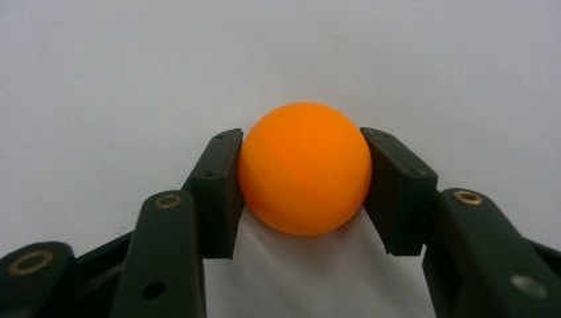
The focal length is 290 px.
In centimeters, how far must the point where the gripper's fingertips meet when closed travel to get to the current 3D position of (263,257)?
3.4

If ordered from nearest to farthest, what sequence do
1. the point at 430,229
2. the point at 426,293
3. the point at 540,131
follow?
1. the point at 430,229
2. the point at 426,293
3. the point at 540,131

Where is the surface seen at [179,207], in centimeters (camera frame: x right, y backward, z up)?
(-2.4, -6.9, -1.2)

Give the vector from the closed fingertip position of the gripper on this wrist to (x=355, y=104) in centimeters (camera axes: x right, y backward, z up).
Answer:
(2.3, -1.0, 3.0)

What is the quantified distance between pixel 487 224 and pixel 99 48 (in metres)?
0.162

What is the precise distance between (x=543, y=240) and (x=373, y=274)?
0.206ft

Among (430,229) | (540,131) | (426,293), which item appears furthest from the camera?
(540,131)

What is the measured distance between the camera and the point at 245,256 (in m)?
0.100

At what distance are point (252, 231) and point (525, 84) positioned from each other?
13.4 cm

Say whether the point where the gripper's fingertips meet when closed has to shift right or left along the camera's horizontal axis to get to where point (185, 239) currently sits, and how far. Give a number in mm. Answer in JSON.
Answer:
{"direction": "left", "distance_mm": 28}

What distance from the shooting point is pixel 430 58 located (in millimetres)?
131

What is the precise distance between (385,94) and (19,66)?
16.5 centimetres

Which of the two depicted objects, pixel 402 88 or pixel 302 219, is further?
pixel 402 88

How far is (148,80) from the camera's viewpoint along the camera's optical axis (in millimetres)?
127

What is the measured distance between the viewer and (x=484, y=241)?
56mm

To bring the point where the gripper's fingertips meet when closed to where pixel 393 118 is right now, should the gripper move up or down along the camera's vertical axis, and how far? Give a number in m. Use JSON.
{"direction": "up", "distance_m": 0.023}

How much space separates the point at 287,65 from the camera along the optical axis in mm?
130

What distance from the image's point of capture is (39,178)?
0.363ft

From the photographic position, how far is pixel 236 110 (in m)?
0.121

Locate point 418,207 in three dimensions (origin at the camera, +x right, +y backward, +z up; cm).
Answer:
(3.5, -7.3, -1.2)

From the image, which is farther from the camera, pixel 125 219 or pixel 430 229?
pixel 125 219

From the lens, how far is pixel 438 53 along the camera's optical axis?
132 millimetres

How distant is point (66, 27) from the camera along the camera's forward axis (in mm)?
138

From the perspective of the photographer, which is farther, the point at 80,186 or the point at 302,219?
the point at 80,186

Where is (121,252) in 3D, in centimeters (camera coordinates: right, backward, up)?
(-3.8, -6.8, -2.2)

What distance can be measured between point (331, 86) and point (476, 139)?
63 mm
